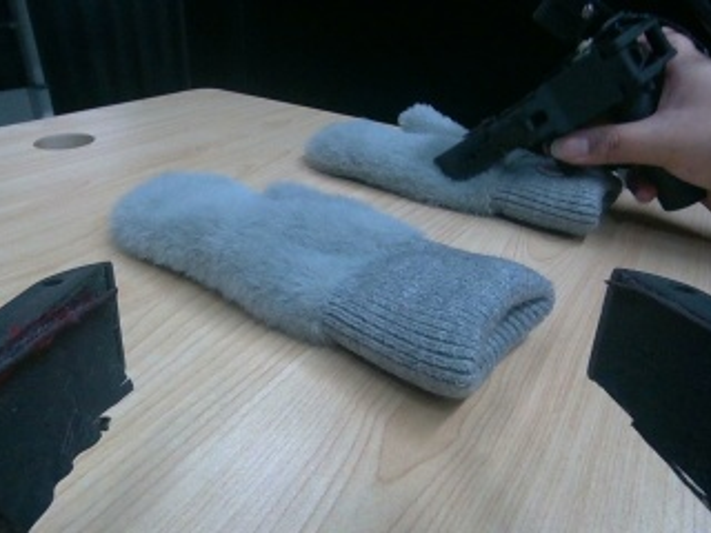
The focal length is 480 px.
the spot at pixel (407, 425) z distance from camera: 0.168 m
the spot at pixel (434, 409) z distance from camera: 0.176 m
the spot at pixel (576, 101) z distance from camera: 0.276 m
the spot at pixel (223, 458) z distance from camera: 0.148 m
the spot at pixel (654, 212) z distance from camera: 0.357 m
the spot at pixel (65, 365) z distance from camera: 0.069 m
